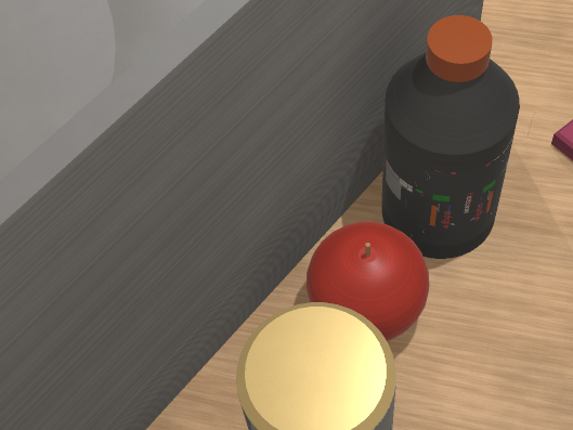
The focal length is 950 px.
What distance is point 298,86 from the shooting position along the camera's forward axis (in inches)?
17.15

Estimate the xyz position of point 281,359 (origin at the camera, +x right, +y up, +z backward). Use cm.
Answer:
(-0.2, -5.9, -39.2)

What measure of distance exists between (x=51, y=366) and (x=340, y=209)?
0.22 metres

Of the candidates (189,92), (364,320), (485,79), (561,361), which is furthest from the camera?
(561,361)

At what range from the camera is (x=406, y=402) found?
0.51 metres

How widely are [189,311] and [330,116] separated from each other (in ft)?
0.40

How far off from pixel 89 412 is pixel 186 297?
7.0cm

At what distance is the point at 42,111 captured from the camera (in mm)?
470

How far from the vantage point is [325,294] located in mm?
488

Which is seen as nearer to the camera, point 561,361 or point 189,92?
point 189,92

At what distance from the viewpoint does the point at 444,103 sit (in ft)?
1.49

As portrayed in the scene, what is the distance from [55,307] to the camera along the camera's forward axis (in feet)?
1.22

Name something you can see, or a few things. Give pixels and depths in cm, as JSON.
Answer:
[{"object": "bottle", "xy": [447, 140], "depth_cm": 46.0}, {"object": "can", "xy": [318, 396], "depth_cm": 38.2}]

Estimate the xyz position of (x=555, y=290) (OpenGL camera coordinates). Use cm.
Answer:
(15.2, -4.3, -53.4)

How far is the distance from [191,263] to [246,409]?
87 millimetres

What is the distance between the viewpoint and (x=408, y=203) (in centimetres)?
51.3

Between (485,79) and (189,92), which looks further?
(485,79)

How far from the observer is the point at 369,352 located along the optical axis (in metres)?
0.39
